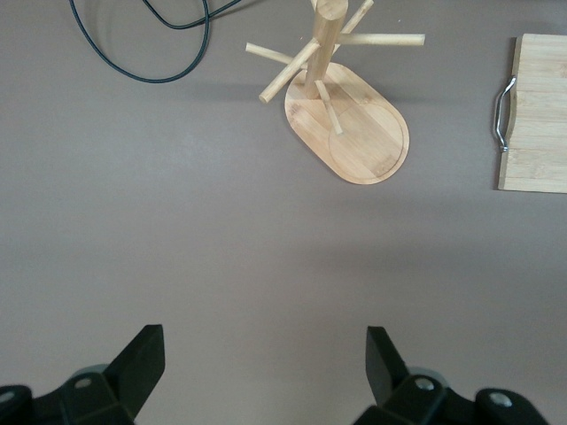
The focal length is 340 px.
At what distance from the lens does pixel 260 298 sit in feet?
1.933

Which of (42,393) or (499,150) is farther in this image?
(42,393)

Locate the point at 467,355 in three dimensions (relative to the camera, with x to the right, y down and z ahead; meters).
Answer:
(0.318, 0.245, 0.599)

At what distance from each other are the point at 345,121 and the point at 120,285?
1.529 feet

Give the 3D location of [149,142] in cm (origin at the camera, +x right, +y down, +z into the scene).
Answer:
(-22.4, -12.1, 56.0)

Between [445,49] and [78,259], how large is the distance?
2.288 ft

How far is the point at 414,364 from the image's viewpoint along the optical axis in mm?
601

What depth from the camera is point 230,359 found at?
60.2 cm

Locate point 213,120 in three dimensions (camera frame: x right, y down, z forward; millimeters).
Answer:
(-119, -155, 555)

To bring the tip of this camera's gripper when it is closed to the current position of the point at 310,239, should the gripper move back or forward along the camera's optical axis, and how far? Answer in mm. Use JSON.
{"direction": "forward", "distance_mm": 412}

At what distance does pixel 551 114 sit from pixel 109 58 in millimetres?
705

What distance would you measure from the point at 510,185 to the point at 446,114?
6.07 inches

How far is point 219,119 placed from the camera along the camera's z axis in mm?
555

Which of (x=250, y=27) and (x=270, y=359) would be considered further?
(x=270, y=359)

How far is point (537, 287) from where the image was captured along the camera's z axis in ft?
1.915

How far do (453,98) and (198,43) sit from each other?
0.417 metres

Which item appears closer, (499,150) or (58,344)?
(499,150)

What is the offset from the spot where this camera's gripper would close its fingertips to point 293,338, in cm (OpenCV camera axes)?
(2.3, 15.1, 43.3)

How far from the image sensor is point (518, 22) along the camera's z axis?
1.751 feet

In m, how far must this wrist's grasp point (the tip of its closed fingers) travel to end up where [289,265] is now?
0.419

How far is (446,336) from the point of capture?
23.43 inches

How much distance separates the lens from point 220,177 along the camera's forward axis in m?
0.566

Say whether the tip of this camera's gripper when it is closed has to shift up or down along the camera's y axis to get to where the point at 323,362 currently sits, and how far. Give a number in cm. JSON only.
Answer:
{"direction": "down", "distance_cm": 19.5}

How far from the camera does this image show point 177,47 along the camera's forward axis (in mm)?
542

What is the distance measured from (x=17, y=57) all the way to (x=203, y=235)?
40.9cm
